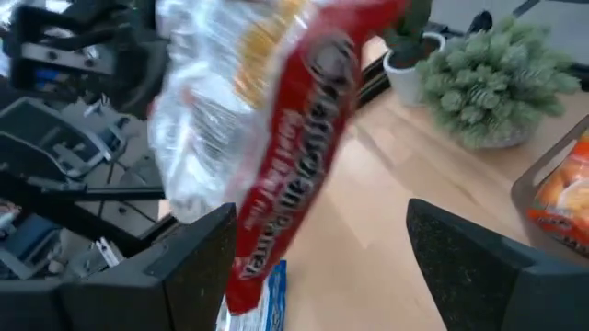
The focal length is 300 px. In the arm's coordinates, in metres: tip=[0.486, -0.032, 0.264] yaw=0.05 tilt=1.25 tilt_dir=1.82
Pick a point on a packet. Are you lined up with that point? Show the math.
Packet: pixel (277, 138)
Going straight down, the gripper lands: below the image
Gap right in the image: about -0.015 m
Gap up in the image: about 0.044 m
Image right, in the arm's axes = (cos(yaw), sin(yaw)) = (cos(0.05), sin(0.05)) = (0.999, 0.050)
Image up, in the arm's axes = (-sin(yaw), cos(yaw)) = (-0.050, 0.999)
Move = gap right * image right + gap up * image up = -0.015 * (0.999, 0.050) + 0.044 * (-0.050, 0.999) = (-0.017, 0.043) m
Target = tip + move = (0.486, -0.032) + (-0.017, 0.043) = (0.469, 0.011) m
Distance to move = sqrt((-0.017)^2 + 0.043^2) = 0.046 m
Lined up (within 0.02 m)? 0.046 >= 0.02, so no
